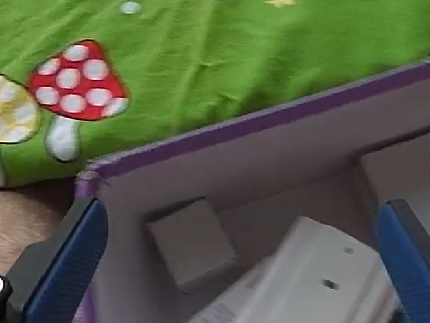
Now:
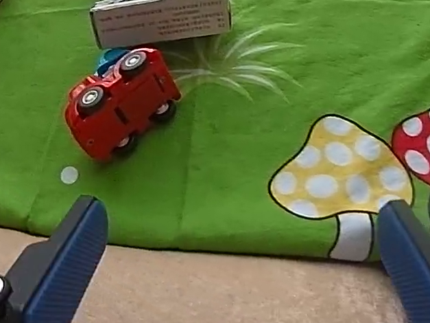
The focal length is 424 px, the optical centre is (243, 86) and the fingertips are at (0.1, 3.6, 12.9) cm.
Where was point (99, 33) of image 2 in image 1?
out of view
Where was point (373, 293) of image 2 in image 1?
[3, 208]
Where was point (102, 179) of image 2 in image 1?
out of view
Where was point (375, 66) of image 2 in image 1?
[32, 25]
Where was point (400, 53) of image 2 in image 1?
[53, 9]
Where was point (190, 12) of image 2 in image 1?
out of view
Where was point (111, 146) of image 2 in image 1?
out of view
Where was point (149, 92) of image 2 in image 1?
out of view
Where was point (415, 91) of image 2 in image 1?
[55, 36]
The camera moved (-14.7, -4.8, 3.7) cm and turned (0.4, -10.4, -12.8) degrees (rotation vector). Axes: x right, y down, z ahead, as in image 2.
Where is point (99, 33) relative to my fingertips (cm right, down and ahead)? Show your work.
In image 1: out of view, so can't triangulate
Depth by eye ≈ 21.4 cm
Right of the camera ≈ -7.6 cm
Down from the camera ≈ -2.8 cm
From the fingertips = (right, down, depth) - fingertips = (-7.6, -2.8, 21.4) - (0.1, 3.6, 12.9) = (-7.7, -6.4, 8.5) cm
If I closed now, would that point be between the fingertips? no
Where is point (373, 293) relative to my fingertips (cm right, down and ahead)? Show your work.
In image 1: (3, 208)
Lens distortion: too large to triangulate
Depth by eye ≈ 15.6 cm
Right of the camera ≈ 5.4 cm
Down from the camera ≈ 8.6 cm
From the fingertips = (right, down, depth) - fingertips = (5.4, 8.6, 15.6) - (0.1, 3.6, 12.9) = (5.3, 5.0, 2.7) cm
If I closed now, would that point be between the fingertips? no
